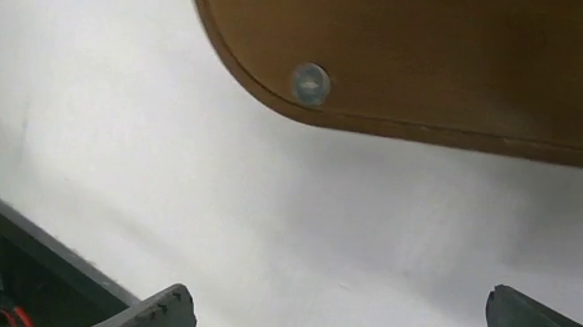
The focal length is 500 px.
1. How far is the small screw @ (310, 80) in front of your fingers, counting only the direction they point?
2.6 inches
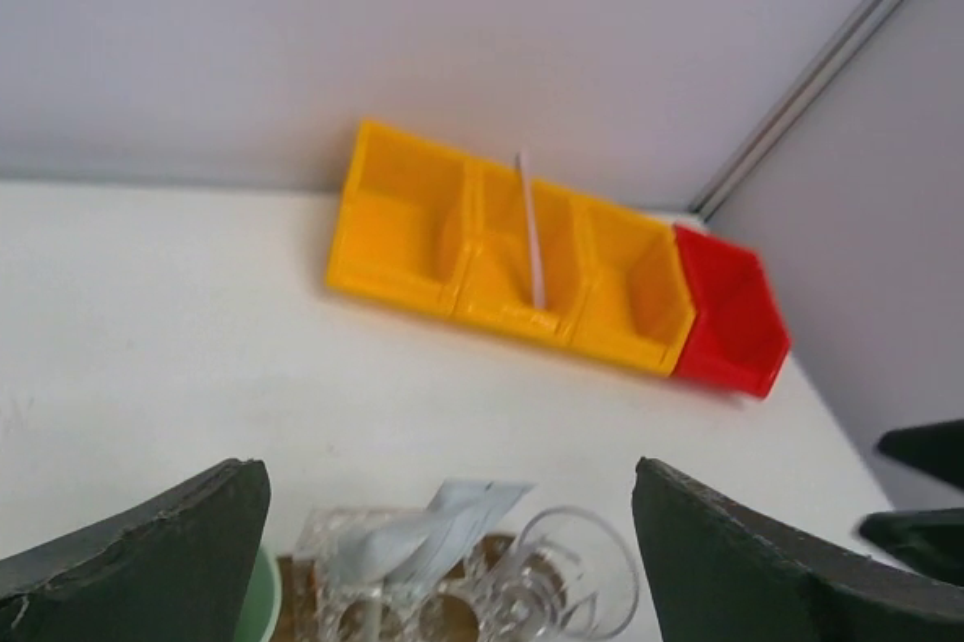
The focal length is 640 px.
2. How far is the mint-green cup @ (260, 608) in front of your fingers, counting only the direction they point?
1.2 inches
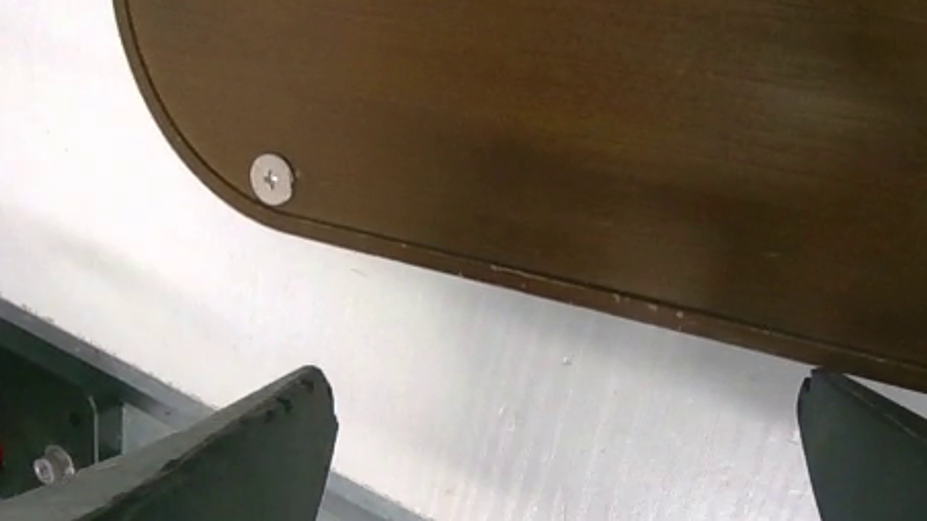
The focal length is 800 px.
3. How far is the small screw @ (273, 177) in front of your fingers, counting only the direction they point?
2.6 inches
